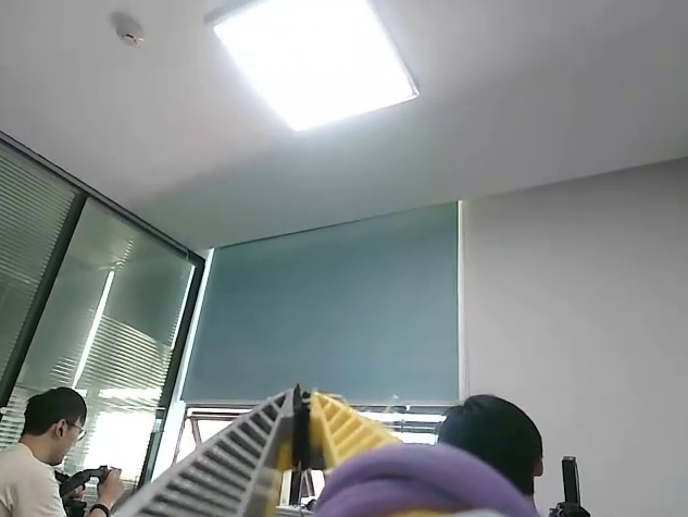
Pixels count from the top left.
[request] Could you figure out which of the ceiling light seen at 311,58 and the drawn blind seen at 333,314 is farther away?
[reply] drawn blind
[request] How much more depth does the point at 501,260 have than the point at 460,52 in m? Number only.
[reply] 0.55
[request] Distance from camera: which is greater, the point at 634,23 or the point at 270,311?
[reply] point at 270,311
[request] Need to know if the point at 16,50 is further from the camera than the point at 315,330.
[reply] no
[request] I want to know how far the drawn blind seen at 333,314 is from the ceiling light seen at 311,58. In m, please. Number only.
[reply] 1.48
[request] How far does the point at 207,379 lie from the point of view of this shot in m? Number only.
[reply] 3.30
[request] How far is the point at 207,379 located from the point at 634,23 in m? Number only.
[reply] 2.97
